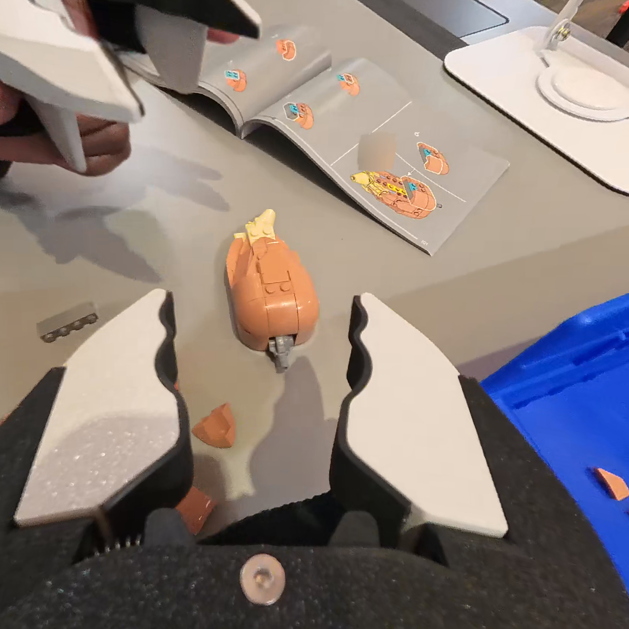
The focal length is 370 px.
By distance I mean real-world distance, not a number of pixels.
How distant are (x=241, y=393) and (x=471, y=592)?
162 mm

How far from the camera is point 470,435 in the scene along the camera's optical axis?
81mm

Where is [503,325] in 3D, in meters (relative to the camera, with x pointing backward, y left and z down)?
(-0.250, -0.114, 0.008)

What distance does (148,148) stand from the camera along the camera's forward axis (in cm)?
28.7

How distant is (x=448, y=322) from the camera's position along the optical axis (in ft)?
0.805

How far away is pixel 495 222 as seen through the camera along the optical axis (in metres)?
0.295

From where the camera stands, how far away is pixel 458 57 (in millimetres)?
400

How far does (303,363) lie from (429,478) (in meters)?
0.148

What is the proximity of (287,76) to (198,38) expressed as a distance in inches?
6.75

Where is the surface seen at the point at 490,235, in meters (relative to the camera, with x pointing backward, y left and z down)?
(-0.288, -0.122, -0.056)

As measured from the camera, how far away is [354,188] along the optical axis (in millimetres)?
280

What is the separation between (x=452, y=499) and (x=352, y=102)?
1.027ft

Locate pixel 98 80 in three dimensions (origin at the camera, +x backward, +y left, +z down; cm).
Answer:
(-11.1, 6.9, -7.4)

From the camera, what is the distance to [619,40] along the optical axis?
5.278ft

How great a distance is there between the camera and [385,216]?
0.277m

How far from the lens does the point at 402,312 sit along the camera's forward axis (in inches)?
9.62

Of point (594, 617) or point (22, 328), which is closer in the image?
point (594, 617)

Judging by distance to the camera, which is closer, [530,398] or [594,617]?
[594,617]

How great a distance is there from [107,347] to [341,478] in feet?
0.213

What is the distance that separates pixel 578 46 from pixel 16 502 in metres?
0.575
